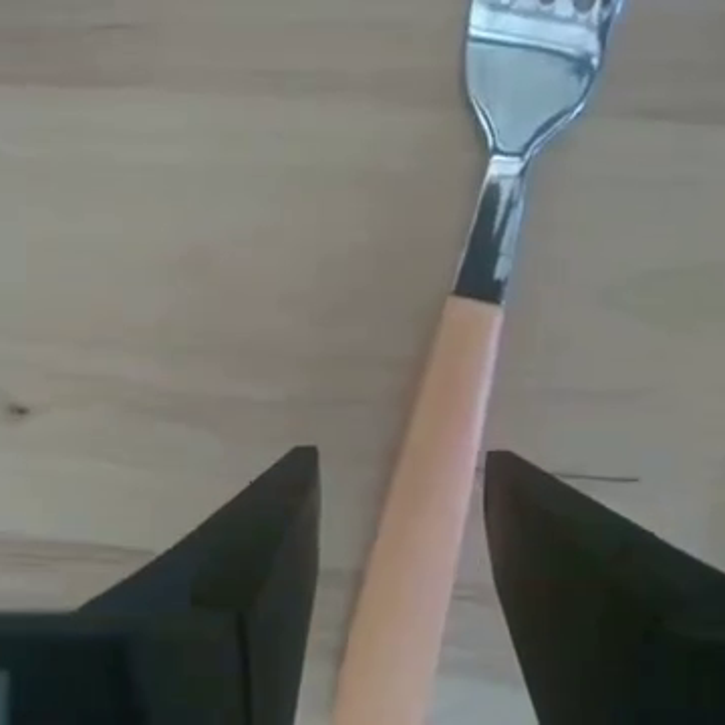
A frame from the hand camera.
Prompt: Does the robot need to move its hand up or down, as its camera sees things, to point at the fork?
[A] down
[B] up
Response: B

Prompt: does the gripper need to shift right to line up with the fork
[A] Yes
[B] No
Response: A

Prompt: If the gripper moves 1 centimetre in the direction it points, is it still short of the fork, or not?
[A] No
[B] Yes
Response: B

